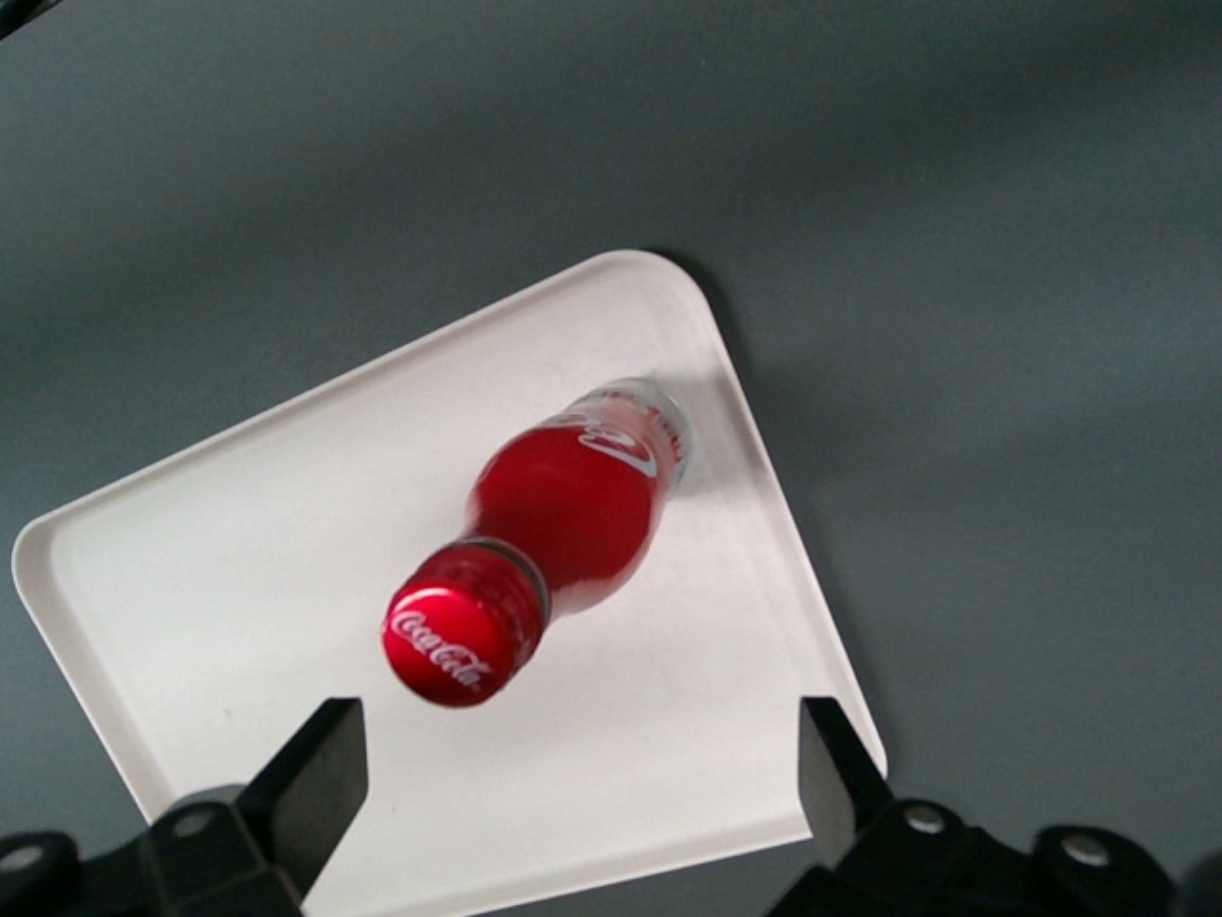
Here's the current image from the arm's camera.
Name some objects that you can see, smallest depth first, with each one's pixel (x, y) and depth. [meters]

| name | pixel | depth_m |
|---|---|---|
| red Coca-Cola bottle | [569, 509] | 0.181 |
| white plastic tray | [199, 604] | 0.359 |

